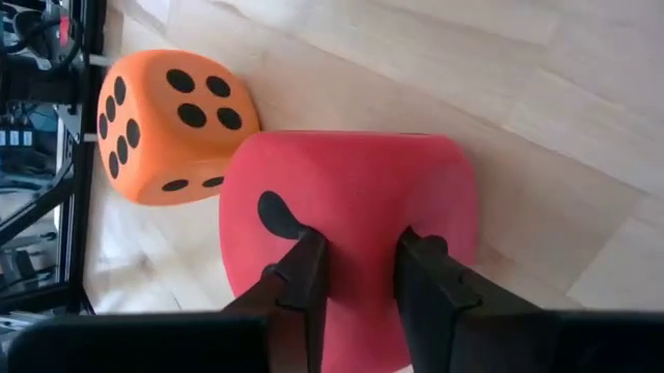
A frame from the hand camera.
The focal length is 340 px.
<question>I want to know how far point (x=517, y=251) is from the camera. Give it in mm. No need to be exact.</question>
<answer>138</answer>
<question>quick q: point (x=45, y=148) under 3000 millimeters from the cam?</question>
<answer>yep</answer>
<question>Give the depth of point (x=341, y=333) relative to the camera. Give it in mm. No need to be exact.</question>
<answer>96</answer>
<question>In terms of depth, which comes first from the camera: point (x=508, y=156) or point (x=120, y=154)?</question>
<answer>point (x=508, y=156)</answer>
